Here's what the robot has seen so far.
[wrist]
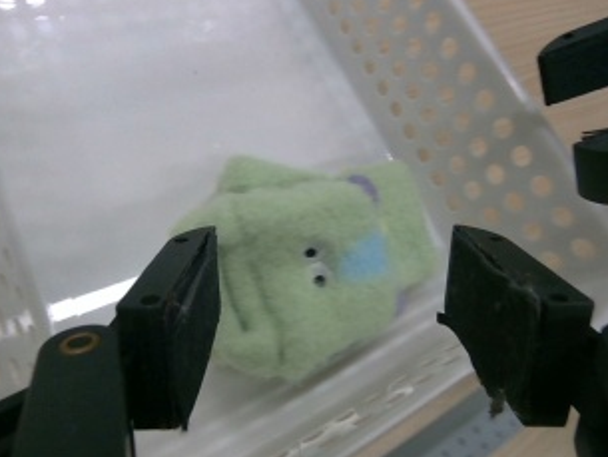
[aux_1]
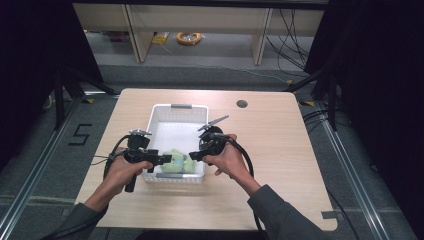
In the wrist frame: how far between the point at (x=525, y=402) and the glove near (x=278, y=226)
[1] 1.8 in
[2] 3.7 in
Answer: [2] 3.7 in
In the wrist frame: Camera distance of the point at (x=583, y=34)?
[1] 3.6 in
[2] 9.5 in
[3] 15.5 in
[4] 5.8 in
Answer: [4] 5.8 in
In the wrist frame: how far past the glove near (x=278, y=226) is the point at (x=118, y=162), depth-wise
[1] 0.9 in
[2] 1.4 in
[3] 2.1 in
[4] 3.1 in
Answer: [3] 2.1 in
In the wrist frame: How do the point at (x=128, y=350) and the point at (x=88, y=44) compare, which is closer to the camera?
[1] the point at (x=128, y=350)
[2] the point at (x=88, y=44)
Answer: [1] the point at (x=128, y=350)
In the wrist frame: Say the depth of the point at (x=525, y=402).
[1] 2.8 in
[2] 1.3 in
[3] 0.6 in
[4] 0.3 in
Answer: [1] 2.8 in
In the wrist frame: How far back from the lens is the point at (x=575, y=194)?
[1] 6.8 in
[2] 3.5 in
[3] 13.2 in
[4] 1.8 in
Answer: [1] 6.8 in
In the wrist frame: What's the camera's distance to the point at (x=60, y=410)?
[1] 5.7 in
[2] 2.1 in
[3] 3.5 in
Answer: [2] 2.1 in
